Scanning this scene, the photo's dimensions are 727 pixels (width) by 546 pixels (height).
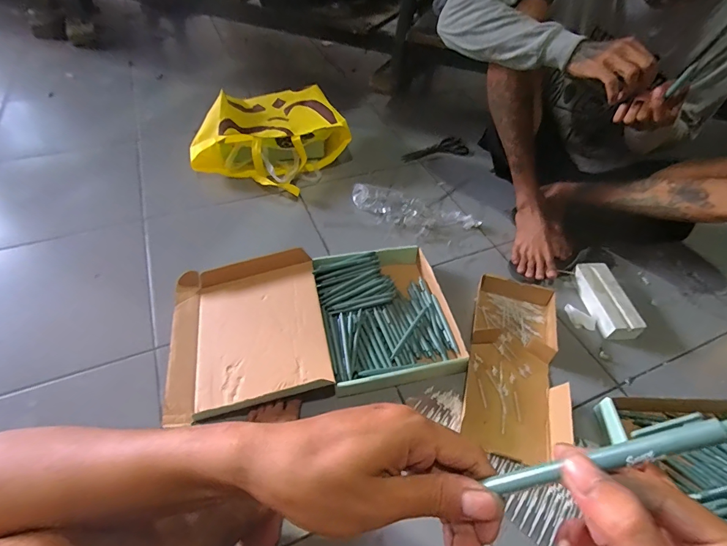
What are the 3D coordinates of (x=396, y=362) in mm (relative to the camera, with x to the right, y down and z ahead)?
(64, 171, 745)

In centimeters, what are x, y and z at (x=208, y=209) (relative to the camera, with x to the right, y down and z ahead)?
(-41.6, -17.1, 103.9)

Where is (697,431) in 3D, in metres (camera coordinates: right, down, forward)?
(0.145, 0.069, 0.168)

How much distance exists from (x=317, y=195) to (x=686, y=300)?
37.41 inches

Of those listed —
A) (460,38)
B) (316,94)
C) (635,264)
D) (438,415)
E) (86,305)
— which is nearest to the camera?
(438,415)

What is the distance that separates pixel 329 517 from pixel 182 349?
2.025 feet

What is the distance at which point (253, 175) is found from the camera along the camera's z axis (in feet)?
3.804

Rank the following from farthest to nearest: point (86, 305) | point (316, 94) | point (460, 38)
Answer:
point (316, 94) > point (86, 305) > point (460, 38)

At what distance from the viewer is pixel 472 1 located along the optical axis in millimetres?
738

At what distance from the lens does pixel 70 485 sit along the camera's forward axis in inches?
8.73

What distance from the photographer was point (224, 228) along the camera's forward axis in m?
1.007

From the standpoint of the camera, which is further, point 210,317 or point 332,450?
point 210,317

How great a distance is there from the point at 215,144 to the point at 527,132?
81.1 cm

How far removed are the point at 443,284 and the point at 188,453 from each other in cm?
75.0

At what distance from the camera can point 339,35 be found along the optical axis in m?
1.612

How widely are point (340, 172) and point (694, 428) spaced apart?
43.48 inches

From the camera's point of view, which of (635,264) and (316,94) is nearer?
(635,264)

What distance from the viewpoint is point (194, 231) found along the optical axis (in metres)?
0.988

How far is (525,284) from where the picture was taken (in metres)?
0.851

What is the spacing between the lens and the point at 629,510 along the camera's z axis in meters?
0.161

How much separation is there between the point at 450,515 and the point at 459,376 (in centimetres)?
55.4

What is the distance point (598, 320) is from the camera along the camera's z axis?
0.830 metres

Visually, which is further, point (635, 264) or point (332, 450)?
point (635, 264)
